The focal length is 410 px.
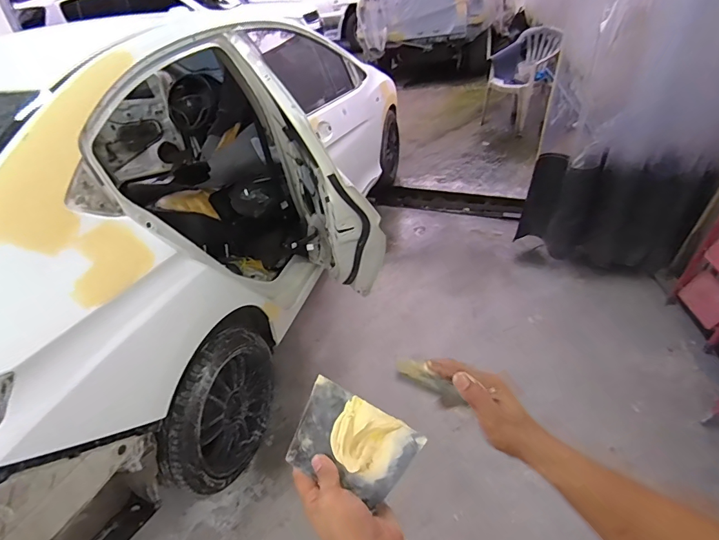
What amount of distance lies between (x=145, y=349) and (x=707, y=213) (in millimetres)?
2560

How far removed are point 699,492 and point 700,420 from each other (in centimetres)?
33.7

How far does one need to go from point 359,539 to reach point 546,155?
9.024ft

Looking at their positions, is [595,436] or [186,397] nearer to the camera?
[186,397]

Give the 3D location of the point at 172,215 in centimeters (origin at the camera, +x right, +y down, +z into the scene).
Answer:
(-91.2, -26.3, 201.5)

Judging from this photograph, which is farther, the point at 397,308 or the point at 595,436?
the point at 397,308

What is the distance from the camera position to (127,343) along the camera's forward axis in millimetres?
1276

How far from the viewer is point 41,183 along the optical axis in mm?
1021

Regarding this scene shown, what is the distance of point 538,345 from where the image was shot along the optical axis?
2.156m

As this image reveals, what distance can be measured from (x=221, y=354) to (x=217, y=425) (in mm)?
275

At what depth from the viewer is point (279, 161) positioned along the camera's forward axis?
7.154 feet

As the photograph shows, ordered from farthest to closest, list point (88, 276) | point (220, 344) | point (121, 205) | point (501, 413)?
point (220, 344), point (121, 205), point (88, 276), point (501, 413)

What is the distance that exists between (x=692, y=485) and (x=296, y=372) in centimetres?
171.3

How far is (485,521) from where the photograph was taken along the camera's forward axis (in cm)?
134.2

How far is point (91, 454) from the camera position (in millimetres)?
1039

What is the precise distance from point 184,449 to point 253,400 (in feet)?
1.422

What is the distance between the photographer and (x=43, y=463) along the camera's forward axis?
90.6 centimetres

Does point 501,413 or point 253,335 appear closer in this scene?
point 501,413

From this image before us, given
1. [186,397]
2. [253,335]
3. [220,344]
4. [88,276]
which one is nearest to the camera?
[88,276]

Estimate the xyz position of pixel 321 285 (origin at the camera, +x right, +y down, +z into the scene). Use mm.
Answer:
(-217, 91, 2330)

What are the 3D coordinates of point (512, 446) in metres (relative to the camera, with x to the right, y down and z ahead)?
(0.159, 0.184, 0.427)

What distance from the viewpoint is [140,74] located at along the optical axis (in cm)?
156.5

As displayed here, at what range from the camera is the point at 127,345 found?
1274 millimetres
